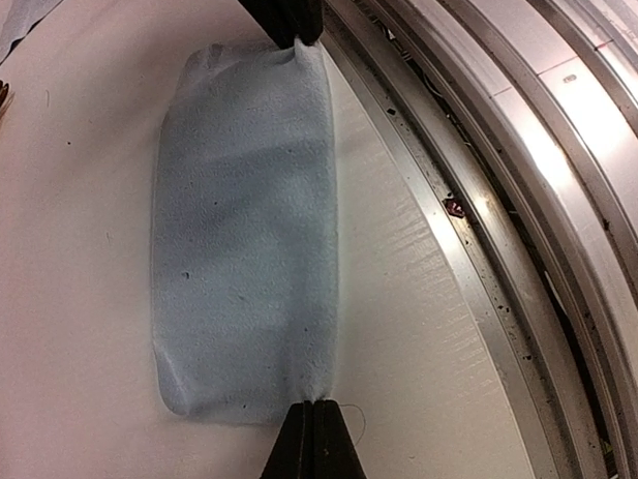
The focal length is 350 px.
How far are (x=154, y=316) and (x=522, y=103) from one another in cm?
13.8

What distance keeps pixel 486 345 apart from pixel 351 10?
13.5 cm

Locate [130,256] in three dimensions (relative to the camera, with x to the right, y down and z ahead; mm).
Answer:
(-72, 6, 122)

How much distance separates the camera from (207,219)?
114 mm

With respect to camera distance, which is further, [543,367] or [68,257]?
[68,257]

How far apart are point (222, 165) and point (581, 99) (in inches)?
4.63

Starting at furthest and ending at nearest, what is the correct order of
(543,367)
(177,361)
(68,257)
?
(68,257), (177,361), (543,367)

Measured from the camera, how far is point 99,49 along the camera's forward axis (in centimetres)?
15.2

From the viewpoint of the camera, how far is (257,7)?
0.094 meters

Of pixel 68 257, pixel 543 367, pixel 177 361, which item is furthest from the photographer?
pixel 68 257

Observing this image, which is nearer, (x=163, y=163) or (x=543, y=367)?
(x=543, y=367)

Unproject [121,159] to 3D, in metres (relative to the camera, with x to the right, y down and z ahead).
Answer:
(-0.084, -0.034, 0.131)

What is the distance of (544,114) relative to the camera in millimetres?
82

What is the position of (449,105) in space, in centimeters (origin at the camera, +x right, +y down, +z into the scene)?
(4.4, -4.5, 10.8)

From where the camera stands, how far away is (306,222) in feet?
0.341

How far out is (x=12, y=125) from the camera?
0.557ft

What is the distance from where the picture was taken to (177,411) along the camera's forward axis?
0.354 feet

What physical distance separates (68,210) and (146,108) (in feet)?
0.201

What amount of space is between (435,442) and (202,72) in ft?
0.508

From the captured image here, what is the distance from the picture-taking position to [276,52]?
0.381ft

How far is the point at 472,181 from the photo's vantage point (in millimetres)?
105

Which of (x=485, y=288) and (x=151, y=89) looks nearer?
(x=485, y=288)
